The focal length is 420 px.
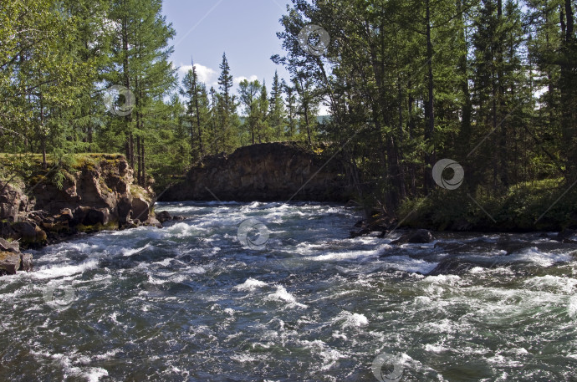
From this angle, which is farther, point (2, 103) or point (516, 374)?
point (2, 103)

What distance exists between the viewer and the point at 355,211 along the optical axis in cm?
2996

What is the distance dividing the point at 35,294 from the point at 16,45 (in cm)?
775

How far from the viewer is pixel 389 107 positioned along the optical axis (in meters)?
17.8

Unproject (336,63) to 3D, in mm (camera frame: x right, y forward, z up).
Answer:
(2772, 23994, 7350)

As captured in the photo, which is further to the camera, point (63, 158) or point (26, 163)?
point (63, 158)

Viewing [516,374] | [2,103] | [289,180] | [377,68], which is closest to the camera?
[516,374]

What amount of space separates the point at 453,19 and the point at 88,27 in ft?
64.2

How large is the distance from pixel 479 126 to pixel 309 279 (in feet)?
45.9

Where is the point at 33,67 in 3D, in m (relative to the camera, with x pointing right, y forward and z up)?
(-9.06, 15.16, 4.40)

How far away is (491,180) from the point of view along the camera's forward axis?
789 inches

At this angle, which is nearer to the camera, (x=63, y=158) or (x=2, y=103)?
(x=2, y=103)

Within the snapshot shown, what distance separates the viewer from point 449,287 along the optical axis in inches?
372

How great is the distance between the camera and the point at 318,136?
22.3 m

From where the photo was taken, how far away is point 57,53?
15.6m

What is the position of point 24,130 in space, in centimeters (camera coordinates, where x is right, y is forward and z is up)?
(-876, 1424, 201)

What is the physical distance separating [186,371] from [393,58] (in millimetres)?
17190

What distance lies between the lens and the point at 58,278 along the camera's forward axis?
12.1 metres

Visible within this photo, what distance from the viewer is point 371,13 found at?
17.3 m

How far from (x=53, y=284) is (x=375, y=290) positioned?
8.40m

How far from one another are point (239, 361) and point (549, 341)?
4867mm

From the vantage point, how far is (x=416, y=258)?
41.8ft

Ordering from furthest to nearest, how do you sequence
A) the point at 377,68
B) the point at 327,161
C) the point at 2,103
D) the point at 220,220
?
the point at 327,161, the point at 220,220, the point at 377,68, the point at 2,103
